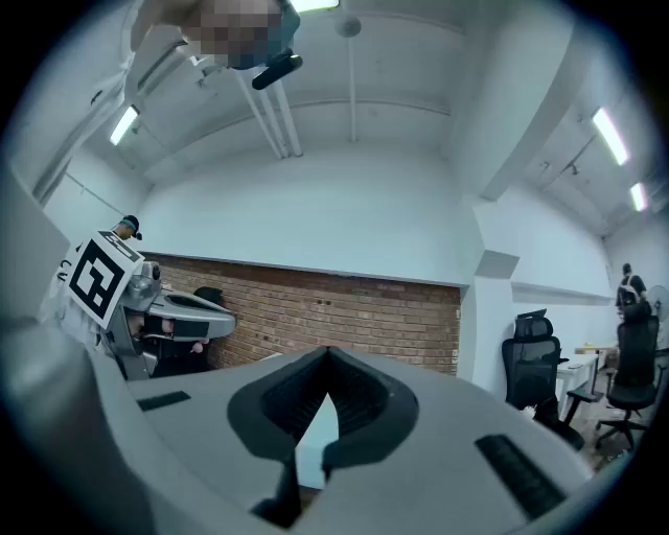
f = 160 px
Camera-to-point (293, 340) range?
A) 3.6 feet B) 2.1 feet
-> A) 3.6 feet
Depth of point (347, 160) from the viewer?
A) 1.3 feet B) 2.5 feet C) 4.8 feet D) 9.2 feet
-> C) 4.8 feet
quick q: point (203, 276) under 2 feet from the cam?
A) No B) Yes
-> A) No
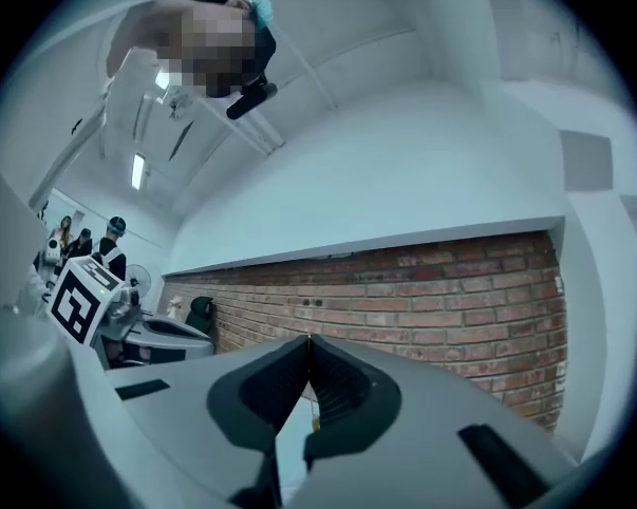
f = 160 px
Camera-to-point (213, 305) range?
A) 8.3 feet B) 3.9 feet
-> B) 3.9 feet
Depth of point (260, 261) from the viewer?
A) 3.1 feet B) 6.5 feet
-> A) 3.1 feet
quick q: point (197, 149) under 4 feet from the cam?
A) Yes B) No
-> B) No
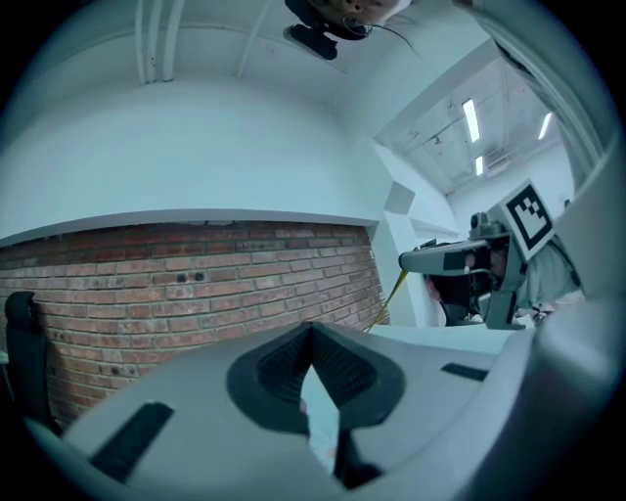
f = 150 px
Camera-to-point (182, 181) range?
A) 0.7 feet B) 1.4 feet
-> B) 1.4 feet
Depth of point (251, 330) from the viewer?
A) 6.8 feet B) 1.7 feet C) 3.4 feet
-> B) 1.7 feet
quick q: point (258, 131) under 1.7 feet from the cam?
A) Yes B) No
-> B) No
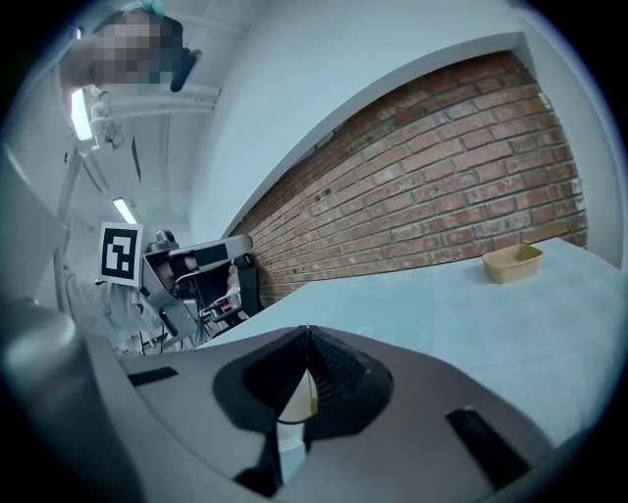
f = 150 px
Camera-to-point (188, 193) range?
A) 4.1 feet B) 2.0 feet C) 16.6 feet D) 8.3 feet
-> D) 8.3 feet
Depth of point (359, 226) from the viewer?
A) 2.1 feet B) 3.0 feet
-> A) 2.1 feet
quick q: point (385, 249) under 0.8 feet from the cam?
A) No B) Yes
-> A) No
